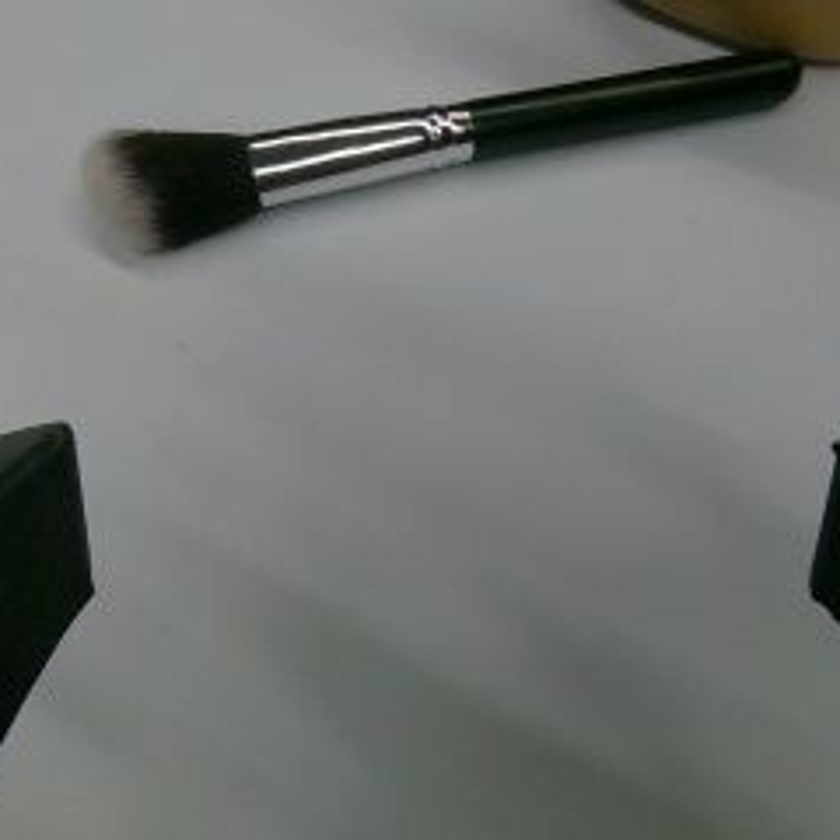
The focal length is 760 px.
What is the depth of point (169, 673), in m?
0.128
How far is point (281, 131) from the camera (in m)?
0.156
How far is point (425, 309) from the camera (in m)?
0.153
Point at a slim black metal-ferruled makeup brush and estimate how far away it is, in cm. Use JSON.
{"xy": [176, 183], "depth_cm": 14.9}
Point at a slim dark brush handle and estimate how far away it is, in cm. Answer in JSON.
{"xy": [614, 106], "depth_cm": 15.9}
